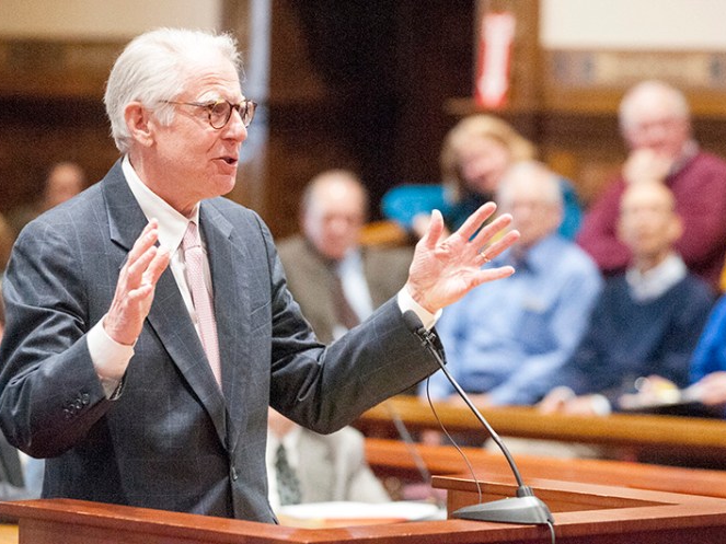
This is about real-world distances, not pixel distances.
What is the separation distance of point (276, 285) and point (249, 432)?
44 cm

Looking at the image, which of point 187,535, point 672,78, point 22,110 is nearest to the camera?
point 187,535

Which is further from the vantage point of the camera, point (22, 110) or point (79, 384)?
point (22, 110)

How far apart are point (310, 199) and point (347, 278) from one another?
0.44 m

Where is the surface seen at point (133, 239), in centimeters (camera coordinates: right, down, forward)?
(-37, -5, 449)

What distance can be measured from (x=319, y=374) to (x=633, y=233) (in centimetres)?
577

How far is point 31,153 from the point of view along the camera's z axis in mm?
18324

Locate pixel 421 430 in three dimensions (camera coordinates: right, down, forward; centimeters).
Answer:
(20, 55, 977)

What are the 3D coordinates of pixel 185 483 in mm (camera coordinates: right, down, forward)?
(-275, 327, 4380)

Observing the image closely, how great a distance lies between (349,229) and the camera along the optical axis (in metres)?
12.1

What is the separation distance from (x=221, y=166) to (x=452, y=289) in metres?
0.42

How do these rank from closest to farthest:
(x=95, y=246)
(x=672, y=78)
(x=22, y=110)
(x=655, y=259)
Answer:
(x=95, y=246), (x=655, y=259), (x=672, y=78), (x=22, y=110)

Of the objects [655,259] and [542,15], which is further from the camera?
[542,15]

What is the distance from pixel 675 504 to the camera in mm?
4630

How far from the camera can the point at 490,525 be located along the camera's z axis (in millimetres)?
3882

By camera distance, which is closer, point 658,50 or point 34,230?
point 34,230

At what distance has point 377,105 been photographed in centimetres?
1903

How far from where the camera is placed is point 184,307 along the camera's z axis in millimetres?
4462

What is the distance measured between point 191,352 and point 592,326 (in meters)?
6.26

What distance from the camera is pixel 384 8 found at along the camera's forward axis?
18765 mm

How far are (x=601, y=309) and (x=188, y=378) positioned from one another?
20.6 ft

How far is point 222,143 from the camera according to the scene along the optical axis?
449 cm

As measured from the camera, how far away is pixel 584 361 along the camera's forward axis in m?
10.5
